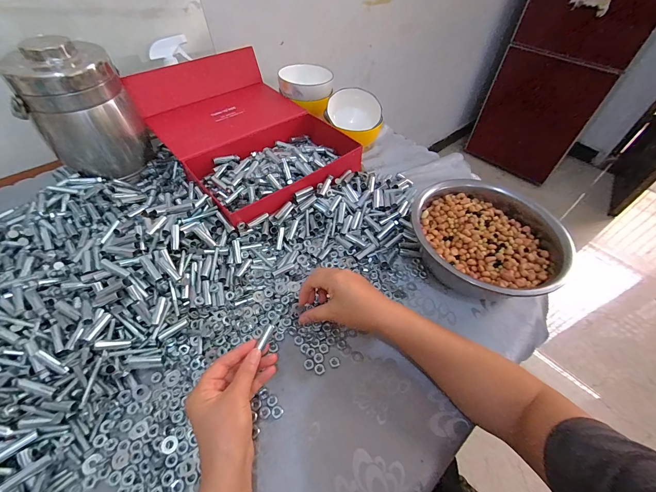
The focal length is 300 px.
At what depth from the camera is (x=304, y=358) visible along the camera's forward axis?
0.398 metres

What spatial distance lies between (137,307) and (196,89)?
508mm

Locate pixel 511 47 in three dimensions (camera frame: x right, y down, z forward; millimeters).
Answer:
(957, -1038, 1555)

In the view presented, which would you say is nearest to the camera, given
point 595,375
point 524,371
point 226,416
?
point 226,416

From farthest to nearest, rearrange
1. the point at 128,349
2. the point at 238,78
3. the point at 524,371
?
the point at 238,78, the point at 128,349, the point at 524,371

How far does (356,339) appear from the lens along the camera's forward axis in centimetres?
42.3

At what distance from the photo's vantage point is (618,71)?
4.901ft

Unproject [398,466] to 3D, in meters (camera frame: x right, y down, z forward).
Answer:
(0.078, 0.245, 0.329)

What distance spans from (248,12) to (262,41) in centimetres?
7.2

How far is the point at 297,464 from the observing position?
326 mm

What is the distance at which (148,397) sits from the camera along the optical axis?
0.362 meters

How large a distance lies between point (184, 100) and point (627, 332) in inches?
74.40

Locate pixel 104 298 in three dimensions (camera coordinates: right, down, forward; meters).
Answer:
(-0.291, 0.068, 0.387)

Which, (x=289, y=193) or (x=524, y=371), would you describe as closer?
(x=524, y=371)

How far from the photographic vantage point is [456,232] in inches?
19.02

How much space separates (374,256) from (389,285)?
5.8 cm

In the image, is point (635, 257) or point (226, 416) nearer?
point (226, 416)

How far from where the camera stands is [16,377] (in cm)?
33.6

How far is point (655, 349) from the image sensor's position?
4.077 feet

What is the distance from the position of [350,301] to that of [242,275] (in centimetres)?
19.0

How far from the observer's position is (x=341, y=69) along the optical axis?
3.545 feet

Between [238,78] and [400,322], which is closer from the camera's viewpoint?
[400,322]

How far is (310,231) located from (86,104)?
431 millimetres
